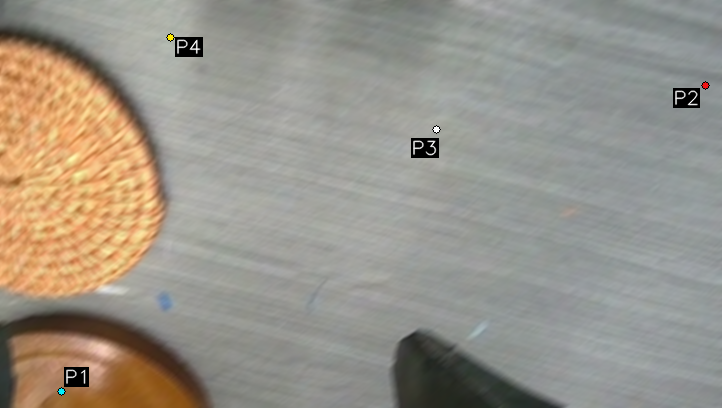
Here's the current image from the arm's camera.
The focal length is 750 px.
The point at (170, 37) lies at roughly 22.2 cm from the camera.
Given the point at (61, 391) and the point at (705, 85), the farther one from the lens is the point at (61, 391).
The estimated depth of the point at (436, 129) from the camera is 23.9 cm.
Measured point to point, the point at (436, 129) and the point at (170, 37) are 8.5 cm apart.
